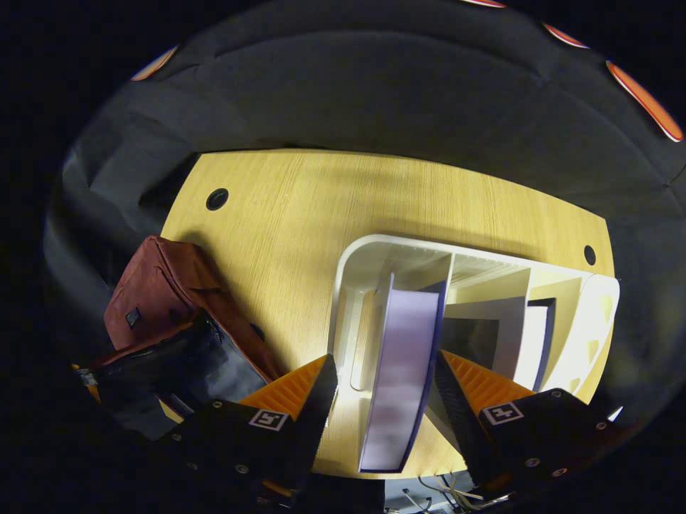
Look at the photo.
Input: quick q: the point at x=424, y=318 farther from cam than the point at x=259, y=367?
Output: no
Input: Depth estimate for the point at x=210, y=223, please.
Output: approximately 40.2 cm
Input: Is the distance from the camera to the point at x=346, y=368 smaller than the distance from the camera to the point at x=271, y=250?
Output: yes
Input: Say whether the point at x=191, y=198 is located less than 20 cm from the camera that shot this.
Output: no
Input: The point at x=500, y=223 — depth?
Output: approximately 34.8 cm
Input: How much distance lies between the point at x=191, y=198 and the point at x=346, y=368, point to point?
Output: approximately 49.9 cm
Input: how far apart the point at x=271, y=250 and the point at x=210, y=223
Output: approximately 16.2 cm
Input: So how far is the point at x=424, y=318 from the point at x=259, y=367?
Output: approximately 26.7 cm
